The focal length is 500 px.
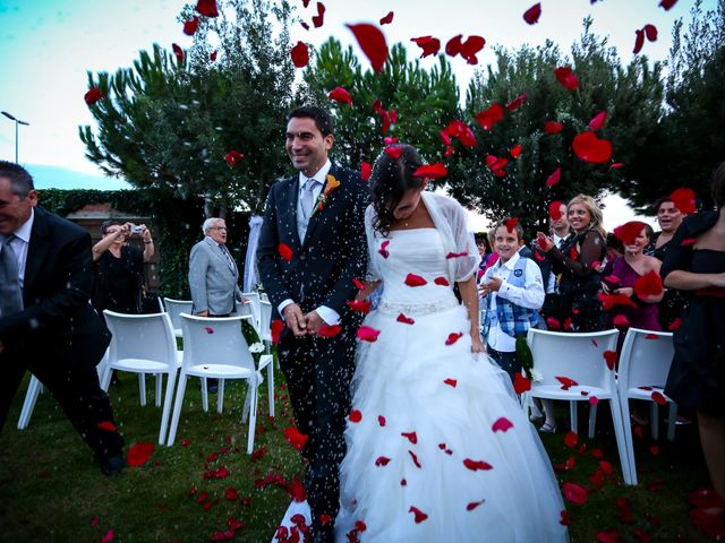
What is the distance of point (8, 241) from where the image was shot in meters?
2.82

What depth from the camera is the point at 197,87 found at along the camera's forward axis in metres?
12.8

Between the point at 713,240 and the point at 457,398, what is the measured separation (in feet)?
5.25

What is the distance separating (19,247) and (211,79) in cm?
1104

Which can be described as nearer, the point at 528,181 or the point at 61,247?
the point at 61,247

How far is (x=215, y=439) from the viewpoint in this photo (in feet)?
13.4

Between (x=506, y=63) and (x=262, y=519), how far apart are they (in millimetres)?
16086

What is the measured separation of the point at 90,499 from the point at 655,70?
17865 millimetres

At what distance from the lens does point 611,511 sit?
9.32 ft

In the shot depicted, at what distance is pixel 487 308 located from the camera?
427 centimetres

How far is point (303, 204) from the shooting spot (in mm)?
2697

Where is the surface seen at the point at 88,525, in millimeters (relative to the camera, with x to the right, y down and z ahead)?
(-1505, 1399, 2723)

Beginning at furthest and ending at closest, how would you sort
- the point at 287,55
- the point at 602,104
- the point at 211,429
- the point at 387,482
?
the point at 602,104 → the point at 287,55 → the point at 211,429 → the point at 387,482

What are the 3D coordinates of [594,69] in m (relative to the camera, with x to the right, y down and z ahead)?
(6.85, -5.98, 14.64)

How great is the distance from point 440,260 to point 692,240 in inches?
54.3

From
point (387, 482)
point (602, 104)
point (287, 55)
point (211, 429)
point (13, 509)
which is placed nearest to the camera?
point (387, 482)

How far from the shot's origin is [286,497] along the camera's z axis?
3.04m

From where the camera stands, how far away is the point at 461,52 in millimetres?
2713

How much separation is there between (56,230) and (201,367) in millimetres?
1549

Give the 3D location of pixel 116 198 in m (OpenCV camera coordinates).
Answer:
(-7.46, -2.21, 14.99)

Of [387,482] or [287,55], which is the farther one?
[287,55]

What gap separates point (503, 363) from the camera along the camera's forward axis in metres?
4.02
